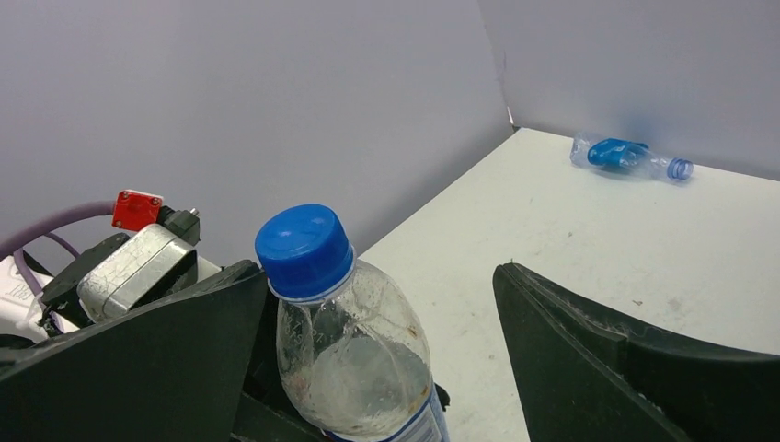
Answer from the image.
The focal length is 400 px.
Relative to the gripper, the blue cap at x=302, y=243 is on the left.
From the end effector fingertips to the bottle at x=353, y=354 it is 32 millimetres.
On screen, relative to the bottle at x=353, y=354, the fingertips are higher.
